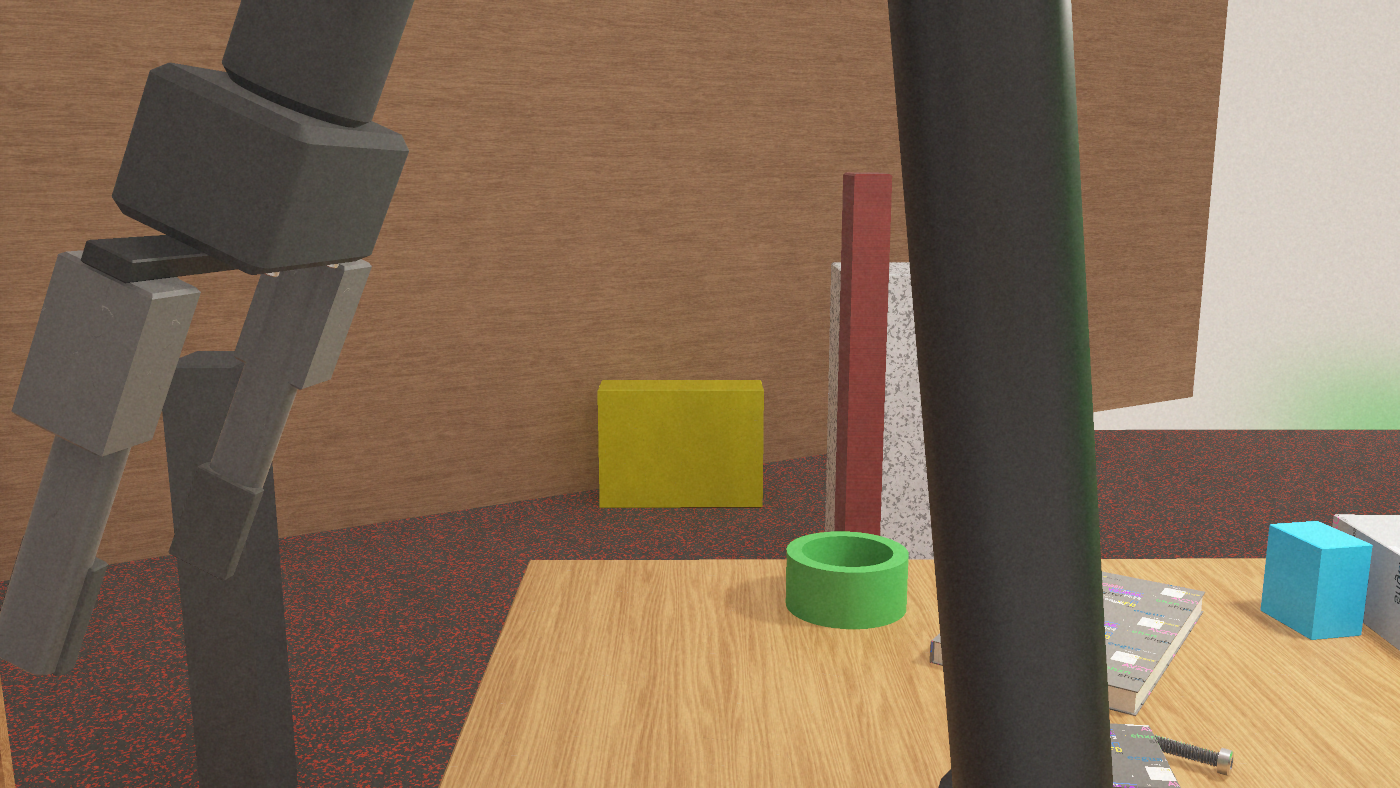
**Measure the bolt at pixel x=1199, y=754 to the box at pixel x=1316, y=579, straight line. Tell me briefly.**
258 mm

**distance from camera to pixel x=1244, y=497? Tell me briefly.**
Roughly 4325 mm.

**The box at pixel x=1316, y=579 is how far from the camera? Tell me briefly.**
892 mm, roughly.

**From the camera's point of view, which is nearer: the bolt at pixel x=1199, y=754 or pixel x=1175, y=614? Tell me briefly.**
The bolt at pixel x=1199, y=754 is nearer the lens.

**Give the depth of pixel x=1130, y=628 relative to the camera. Tell me briefly.**
About 879 mm from the camera.

**In the actual world, pixel x=818, y=522 is how far from pixel x=1175, y=614? Tell me briefly.**
Just about 3142 mm.

